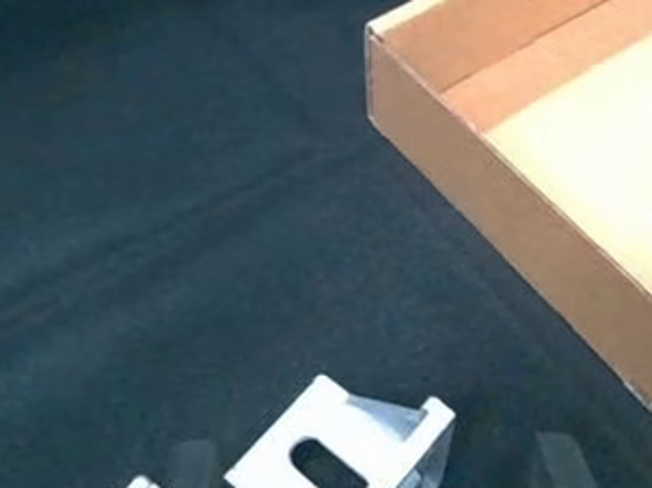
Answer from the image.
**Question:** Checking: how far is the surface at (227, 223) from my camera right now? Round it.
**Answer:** Roughly 25 cm.

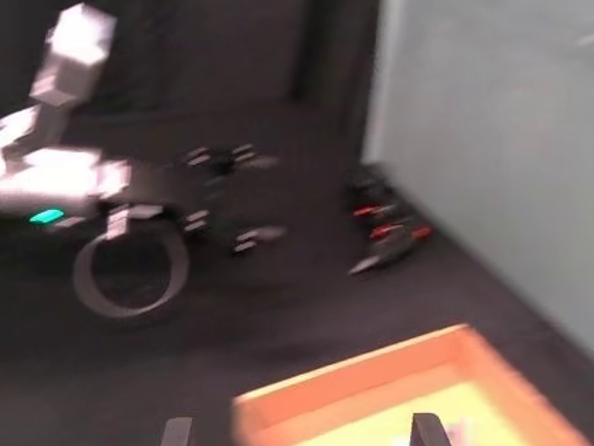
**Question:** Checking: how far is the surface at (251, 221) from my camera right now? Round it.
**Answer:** Roughly 61 cm.

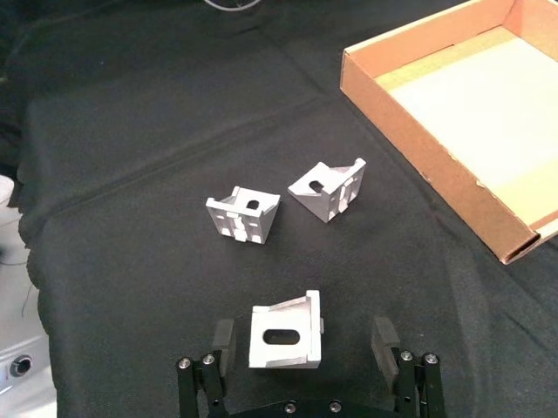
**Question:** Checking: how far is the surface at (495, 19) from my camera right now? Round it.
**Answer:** Roughly 34 cm.

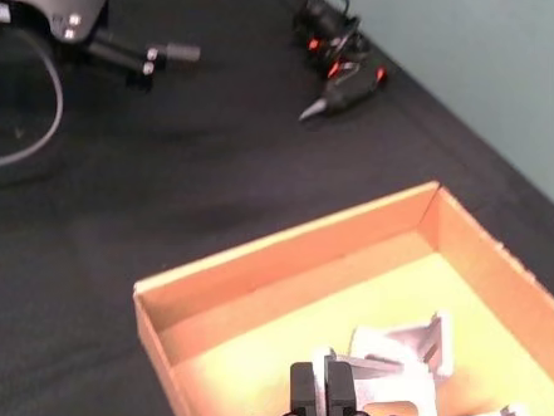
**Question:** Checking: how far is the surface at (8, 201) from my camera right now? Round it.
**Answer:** Roughly 30 cm.

